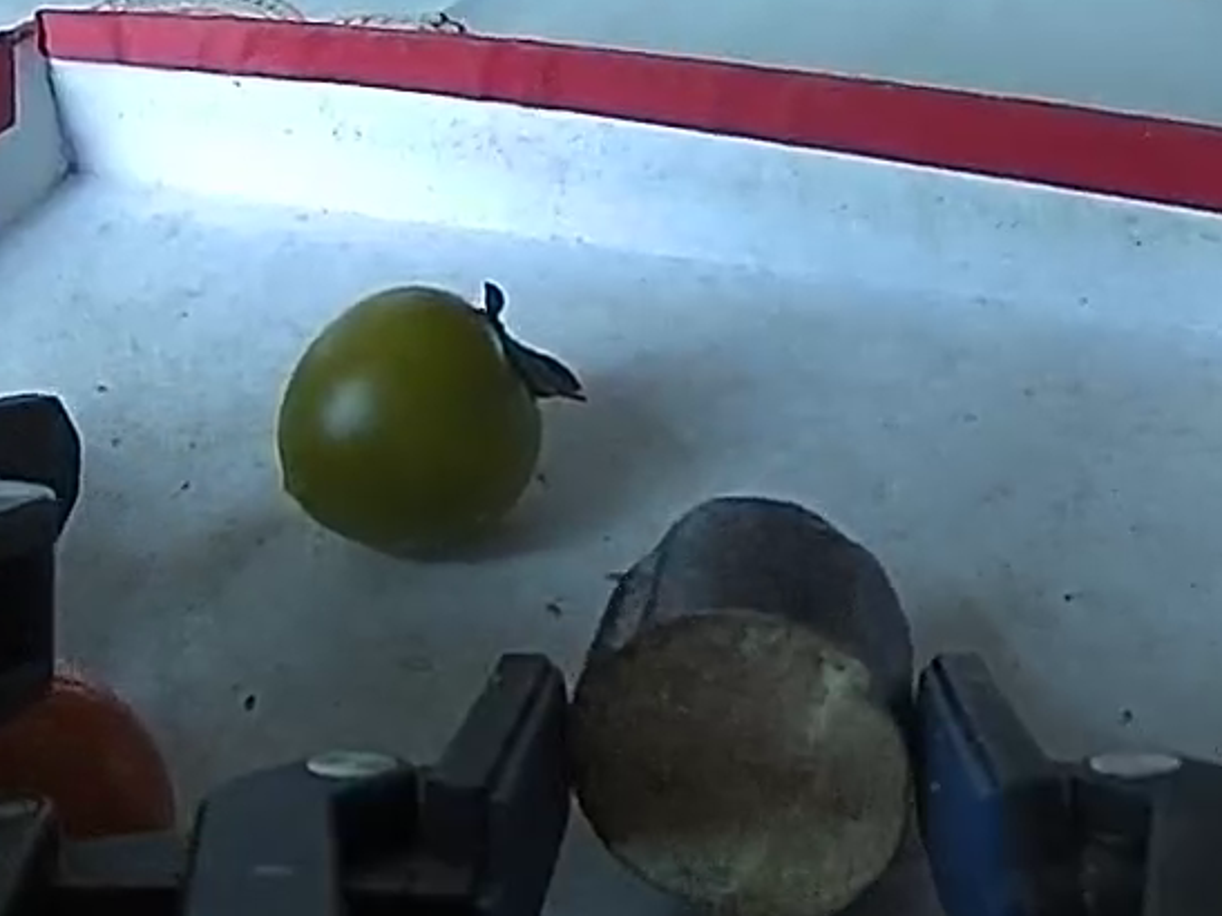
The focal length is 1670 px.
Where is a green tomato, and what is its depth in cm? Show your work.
Location: (409, 409)
Edge pixels: (347, 537), (489, 288)
Size in pixels = √((489 - 347)² + (537 - 288)²) = 287 px
True size ≈ 3.8 cm
Distance = focal length · true size / size in pixels = 1670 · 3.8 / 287 = 22.1 cm
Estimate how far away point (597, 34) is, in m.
0.376
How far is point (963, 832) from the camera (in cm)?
11.0
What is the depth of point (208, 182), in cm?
30.2
